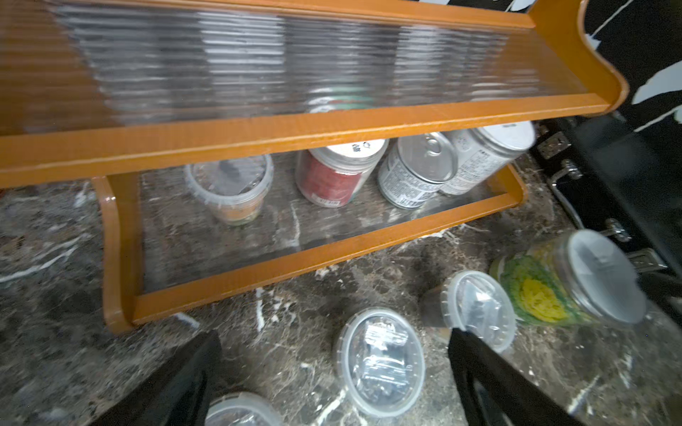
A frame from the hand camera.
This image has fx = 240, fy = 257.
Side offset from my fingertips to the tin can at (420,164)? Right by 94 mm
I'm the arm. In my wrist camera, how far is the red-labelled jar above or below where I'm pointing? Up by 18 mm
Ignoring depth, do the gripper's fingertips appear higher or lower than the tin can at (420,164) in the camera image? Lower
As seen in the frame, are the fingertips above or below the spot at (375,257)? Below
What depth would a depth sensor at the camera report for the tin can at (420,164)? 264 mm
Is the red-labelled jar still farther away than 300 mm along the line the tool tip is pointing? No
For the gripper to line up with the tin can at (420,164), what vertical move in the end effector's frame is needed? Up by 8 mm
